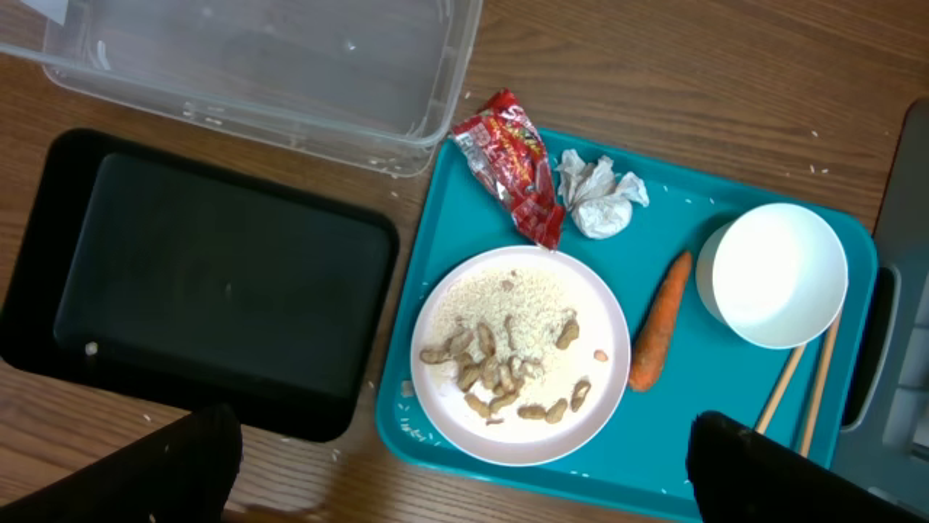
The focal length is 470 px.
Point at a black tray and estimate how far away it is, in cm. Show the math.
Position in the image: (198, 285)
Opposite edges: (165, 403), (231, 172)
Size in the image = sqrt((231 - 165)^2 + (403 - 172)^2) = 240 px
Physical size: about 20.2 cm
Distance from the camera = focal length * physical size / size in the image = 470 * 20.2 / 240 = 39.6 cm
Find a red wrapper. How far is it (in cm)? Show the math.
Position in the image: (498, 140)
Opposite edges: (479, 112), (559, 238)
Size in the image = sqrt((559 - 479)^2 + (238 - 112)^2) = 149 px
Physical size: about 12.1 cm
Distance from the camera = focal length * physical size / size in the image = 470 * 12.1 / 149 = 38.2 cm
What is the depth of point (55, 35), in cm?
35.9
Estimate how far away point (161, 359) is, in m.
0.393
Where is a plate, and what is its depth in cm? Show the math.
Position in the image: (520, 442)
Opposite edges: (442, 434), (599, 276)
Size in the image = sqrt((599 - 442)^2 + (434 - 276)^2) = 223 px
Physical size: about 18.6 cm
Distance from the camera = focal length * physical size / size in the image = 470 * 18.6 / 223 = 39.2 cm
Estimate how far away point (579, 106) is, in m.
0.419
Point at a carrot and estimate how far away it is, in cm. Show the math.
Position in the image: (653, 342)
Opposite edges: (639, 389), (676, 259)
Size in the image = sqrt((676 - 639)^2 + (389 - 259)^2) = 135 px
Physical size: about 11.8 cm
Distance from the camera = focal length * physical size / size in the image = 470 * 11.8 / 135 = 41.1 cm
